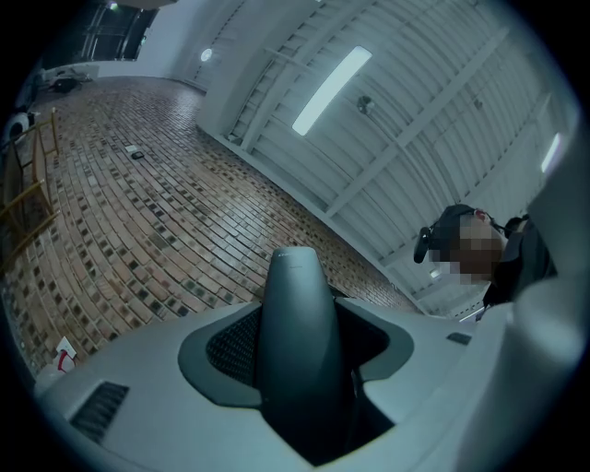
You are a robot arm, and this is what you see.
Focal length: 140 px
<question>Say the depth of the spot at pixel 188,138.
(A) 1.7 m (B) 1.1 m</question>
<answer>(B) 1.1 m</answer>
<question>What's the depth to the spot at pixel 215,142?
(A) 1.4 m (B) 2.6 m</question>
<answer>(A) 1.4 m</answer>
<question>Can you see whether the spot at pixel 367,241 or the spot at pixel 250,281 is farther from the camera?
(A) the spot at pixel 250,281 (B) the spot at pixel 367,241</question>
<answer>(B) the spot at pixel 367,241</answer>
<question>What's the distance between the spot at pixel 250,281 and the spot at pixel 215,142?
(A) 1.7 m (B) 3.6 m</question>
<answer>(A) 1.7 m</answer>
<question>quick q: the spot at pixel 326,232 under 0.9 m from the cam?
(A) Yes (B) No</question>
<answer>(B) No</answer>
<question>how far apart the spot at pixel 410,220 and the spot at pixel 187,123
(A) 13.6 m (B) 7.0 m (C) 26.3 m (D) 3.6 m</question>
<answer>(D) 3.6 m</answer>
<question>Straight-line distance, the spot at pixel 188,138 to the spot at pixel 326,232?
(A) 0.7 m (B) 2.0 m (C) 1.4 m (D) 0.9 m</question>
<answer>(B) 2.0 m</answer>
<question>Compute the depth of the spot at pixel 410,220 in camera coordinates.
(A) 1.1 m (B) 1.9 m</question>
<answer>(B) 1.9 m</answer>
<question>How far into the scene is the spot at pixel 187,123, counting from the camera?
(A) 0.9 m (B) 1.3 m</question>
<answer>(B) 1.3 m</answer>
